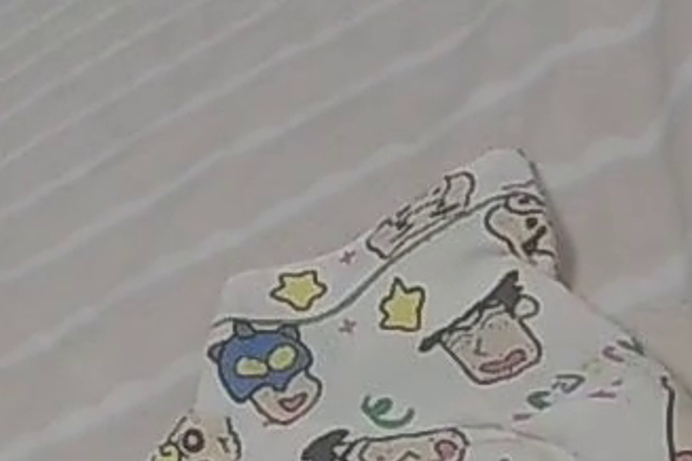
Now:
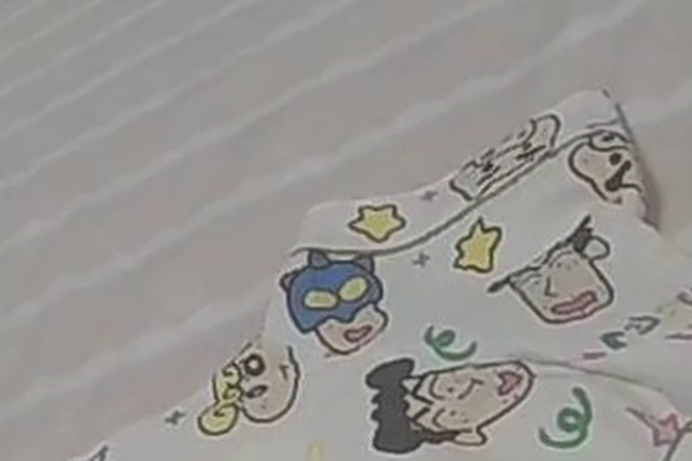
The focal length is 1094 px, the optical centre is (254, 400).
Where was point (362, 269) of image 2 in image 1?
[289, 337]
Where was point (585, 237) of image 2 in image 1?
[511, 293]
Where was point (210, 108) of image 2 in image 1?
[126, 181]
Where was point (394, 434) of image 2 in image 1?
out of view
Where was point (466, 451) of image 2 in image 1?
out of view
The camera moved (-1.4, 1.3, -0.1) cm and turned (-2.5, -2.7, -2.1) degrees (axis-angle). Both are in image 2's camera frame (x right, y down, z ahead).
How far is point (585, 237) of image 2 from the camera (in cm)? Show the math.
Same point in image 1: (511, 293)
Lens distortion: too large to triangulate
Depth ~ 37.7 cm
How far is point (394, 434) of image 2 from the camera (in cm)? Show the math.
Same point in image 1: out of view, so can't triangulate
Depth ~ 36.9 cm
